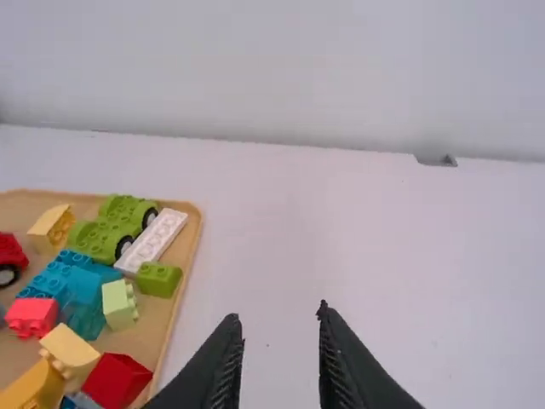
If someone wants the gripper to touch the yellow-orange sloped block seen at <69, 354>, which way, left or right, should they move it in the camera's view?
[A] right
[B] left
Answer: [B] left
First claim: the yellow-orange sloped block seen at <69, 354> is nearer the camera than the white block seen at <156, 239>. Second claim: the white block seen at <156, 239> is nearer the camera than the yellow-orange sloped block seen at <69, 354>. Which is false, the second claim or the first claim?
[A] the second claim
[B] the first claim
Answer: [A] the second claim
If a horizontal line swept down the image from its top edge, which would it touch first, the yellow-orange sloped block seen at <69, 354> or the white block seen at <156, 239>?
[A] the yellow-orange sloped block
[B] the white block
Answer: [B] the white block
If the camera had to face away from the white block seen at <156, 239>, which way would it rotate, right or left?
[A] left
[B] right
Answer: [B] right
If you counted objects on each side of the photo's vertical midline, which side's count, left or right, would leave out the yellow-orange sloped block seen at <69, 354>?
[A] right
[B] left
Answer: [A] right
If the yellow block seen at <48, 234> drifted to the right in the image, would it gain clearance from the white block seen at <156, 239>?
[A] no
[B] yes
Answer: [A] no
